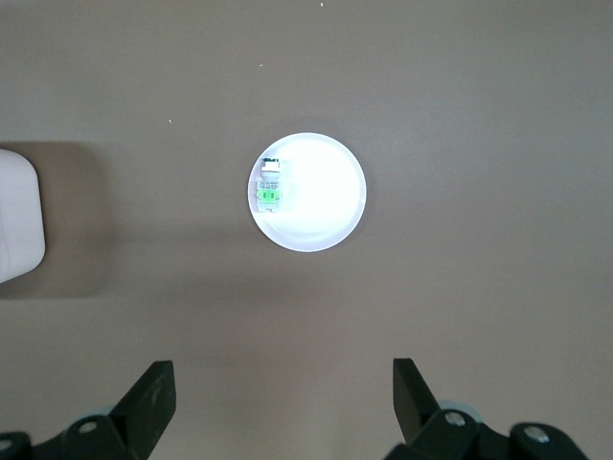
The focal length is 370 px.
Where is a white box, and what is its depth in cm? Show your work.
Location: (22, 235)
Edge pixels: (22, 157), (22, 273)
Apparent size = 273 − 157 = 116 px
True size ≈ 17.5 cm
Distance = focal length × true size ÷ apparent size = 370 × 17.5 ÷ 116 = 55.8 cm
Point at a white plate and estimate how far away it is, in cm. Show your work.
Location: (322, 182)
Edge pixels: (307, 133), (307, 251)
Apparent size = 251 − 133 = 118 px
True size ≈ 18.4 cm
Distance = focal length × true size ÷ apparent size = 370 × 18.4 ÷ 118 = 57.7 cm
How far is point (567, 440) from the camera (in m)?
0.09
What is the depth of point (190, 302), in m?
0.62
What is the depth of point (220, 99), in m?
0.58
